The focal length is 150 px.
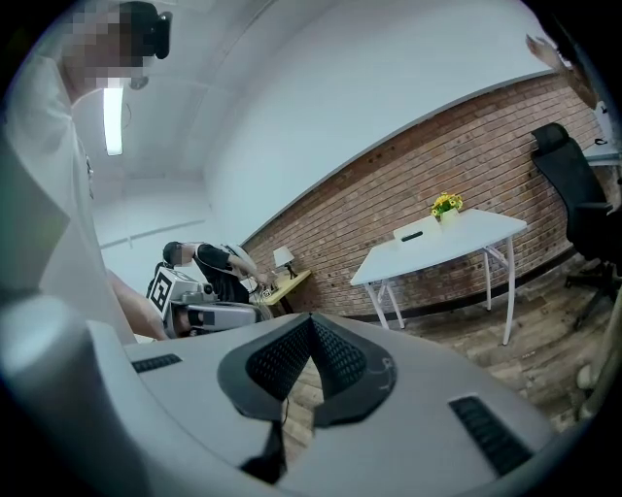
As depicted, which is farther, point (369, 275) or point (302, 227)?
point (302, 227)

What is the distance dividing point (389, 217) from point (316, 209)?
2.124 ft

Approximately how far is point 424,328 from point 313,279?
1.17 meters

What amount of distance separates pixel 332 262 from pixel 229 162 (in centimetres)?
186.3

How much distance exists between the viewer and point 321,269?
1.53m

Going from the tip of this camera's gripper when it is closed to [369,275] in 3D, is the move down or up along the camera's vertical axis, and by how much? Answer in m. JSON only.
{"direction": "down", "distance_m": 0.087}

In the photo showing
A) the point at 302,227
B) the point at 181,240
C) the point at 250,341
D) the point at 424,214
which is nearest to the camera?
the point at 250,341

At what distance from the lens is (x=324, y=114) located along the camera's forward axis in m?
0.91

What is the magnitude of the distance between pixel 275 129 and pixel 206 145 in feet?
4.96

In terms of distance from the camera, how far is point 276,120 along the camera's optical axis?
1142 mm

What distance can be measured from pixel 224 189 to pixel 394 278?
2384mm

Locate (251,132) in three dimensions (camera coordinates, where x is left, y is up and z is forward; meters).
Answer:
(0.696, 1.270, 1.341)

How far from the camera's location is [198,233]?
2.02 metres

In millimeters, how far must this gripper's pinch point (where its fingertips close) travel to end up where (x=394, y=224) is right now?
1124

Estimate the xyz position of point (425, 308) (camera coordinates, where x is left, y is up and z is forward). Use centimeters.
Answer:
(-95.9, -53.9, 102.9)

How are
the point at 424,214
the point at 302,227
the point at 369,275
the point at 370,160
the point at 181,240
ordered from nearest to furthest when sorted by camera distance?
the point at 369,275, the point at 424,214, the point at 370,160, the point at 302,227, the point at 181,240

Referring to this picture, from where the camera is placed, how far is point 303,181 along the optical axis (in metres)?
1.19

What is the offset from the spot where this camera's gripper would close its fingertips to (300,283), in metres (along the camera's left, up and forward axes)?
(0.146, -0.419, 1.658)

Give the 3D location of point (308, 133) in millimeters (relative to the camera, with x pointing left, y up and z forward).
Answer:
(39, 916, 1032)

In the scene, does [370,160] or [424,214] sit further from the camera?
[370,160]

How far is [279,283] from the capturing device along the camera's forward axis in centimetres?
155.8

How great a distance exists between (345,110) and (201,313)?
1.32 metres

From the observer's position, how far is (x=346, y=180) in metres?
1.12

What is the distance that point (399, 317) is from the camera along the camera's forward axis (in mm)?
1046

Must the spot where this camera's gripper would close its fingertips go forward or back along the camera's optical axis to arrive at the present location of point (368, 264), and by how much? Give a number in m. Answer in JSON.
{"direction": "forward", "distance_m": 0.703}

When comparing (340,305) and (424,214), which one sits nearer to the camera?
(424,214)

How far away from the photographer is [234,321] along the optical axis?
6.61 inches
